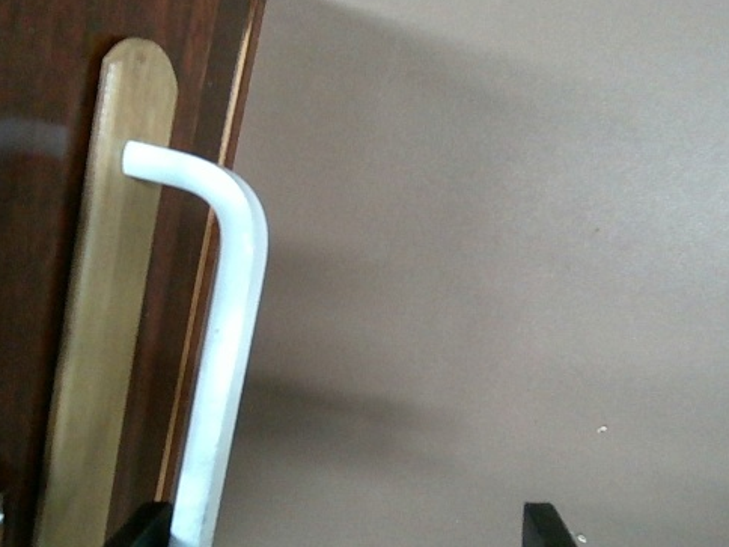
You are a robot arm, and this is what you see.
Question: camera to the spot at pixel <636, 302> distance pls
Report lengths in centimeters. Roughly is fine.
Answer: 26 cm

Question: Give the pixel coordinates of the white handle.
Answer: <220, 395>

